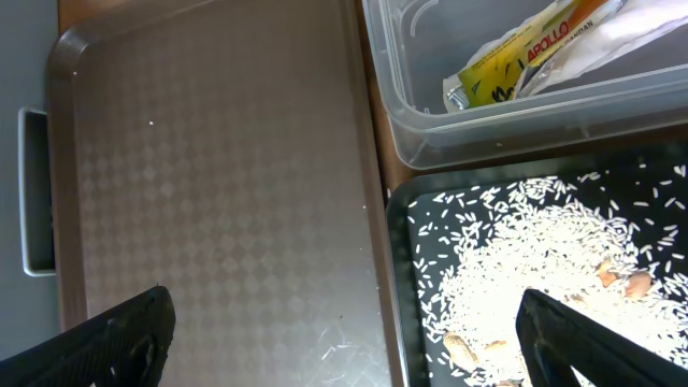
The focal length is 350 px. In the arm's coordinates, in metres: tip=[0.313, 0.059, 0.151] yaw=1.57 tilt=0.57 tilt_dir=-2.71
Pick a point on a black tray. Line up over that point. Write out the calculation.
Black tray: pixel (629, 182)
Spot straight below the gripper: (399, 259)
Offset right in the picture: about 0.141 m
Offset up in the picture: about 0.051 m
Picture right, in the arm's axes = (cos(yaw), sin(yaw)) = (cos(1.57), sin(1.57)) = (0.001, 1.000)
Picture up, in the arm's axes = (-sin(yaw), cos(yaw)) = (-1.000, 0.001)
Move = offset right * picture right + offset up * picture up = 0.141 * (0.001, 1.000) + 0.051 * (-1.000, 0.001) = (-0.051, 0.141) m
Target = tip + move = (0.313, 0.059) + (-0.051, 0.141) = (0.262, 0.200) m
Distance to move = sqrt((-0.051)^2 + 0.141^2) = 0.150 m
Lined up before the move (within 0.02 m)? 0.150 >= 0.02, so no
